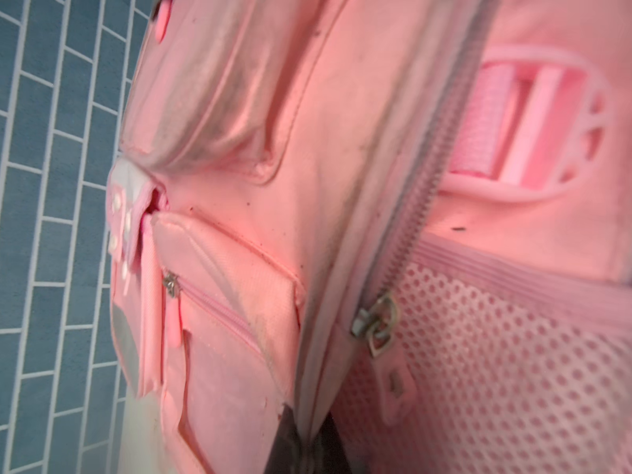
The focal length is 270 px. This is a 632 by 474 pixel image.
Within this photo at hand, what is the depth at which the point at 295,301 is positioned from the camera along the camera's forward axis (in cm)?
9.3

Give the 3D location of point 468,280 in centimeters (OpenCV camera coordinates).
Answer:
(3.7, 1.0, 6.6)

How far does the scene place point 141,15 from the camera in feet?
1.61

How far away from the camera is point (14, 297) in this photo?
34.2cm

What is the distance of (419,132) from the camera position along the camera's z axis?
64mm

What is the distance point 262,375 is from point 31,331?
1.484 feet

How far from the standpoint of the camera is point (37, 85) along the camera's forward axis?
1.255ft

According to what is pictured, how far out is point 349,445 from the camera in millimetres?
88

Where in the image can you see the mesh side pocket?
[510, 369]

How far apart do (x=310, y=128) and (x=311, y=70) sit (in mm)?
16

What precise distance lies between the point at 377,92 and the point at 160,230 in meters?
0.13

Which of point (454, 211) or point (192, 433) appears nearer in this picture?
point (454, 211)

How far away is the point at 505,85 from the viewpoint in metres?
0.06

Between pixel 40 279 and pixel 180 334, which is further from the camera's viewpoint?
pixel 40 279

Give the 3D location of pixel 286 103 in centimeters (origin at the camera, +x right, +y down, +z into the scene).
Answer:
(-1.0, -3.9, 8.6)

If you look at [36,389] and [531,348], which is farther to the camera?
[36,389]

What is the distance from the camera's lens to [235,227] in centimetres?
11.3

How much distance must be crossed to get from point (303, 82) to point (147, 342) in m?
0.19
